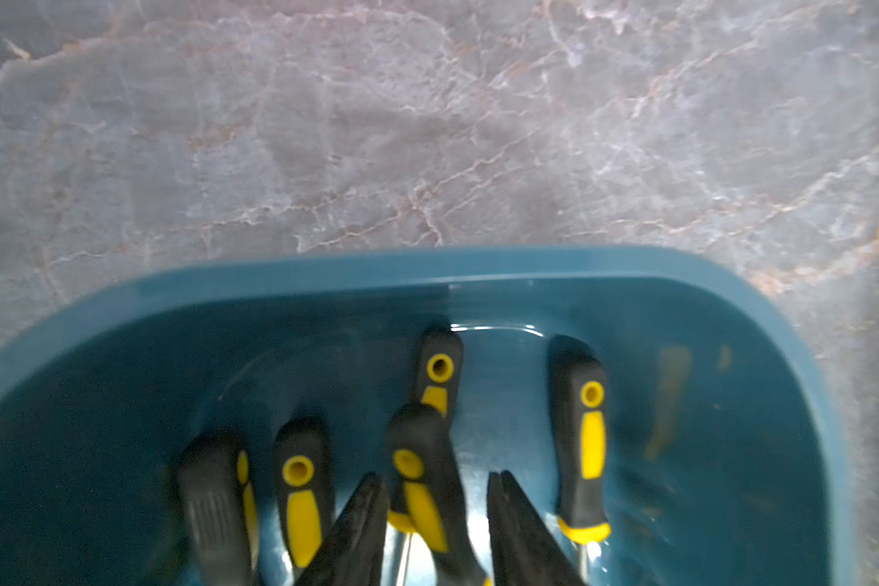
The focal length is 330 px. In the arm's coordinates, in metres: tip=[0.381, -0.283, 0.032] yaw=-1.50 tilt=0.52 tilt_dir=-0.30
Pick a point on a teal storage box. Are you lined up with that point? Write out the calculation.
Teal storage box: pixel (80, 433)
Spot straight below the gripper: (436, 484)
Gap right in the image ≈ -0.070 m
Gap up in the image ≈ 0.027 m
Image right, in the arm's axes = (cos(yaw), sin(yaw)) = (cos(-1.50), sin(-1.50)) = (0.071, -0.997)
Image up, in the arm's axes = (-sin(yaw), cos(yaw)) = (0.997, 0.071)
Move = gap right × image right + gap up × image up = -0.070 × (0.071, -0.997) + 0.027 × (0.997, 0.071) = (0.022, 0.072) m
New position = tip + move = (0.381, -0.283) + (0.022, 0.072) = (0.403, -0.211) m
Length of the move = √(0.022² + 0.072²) = 0.075 m
Lined up (within 0.02 m)? 0.075 ≥ 0.02, so no
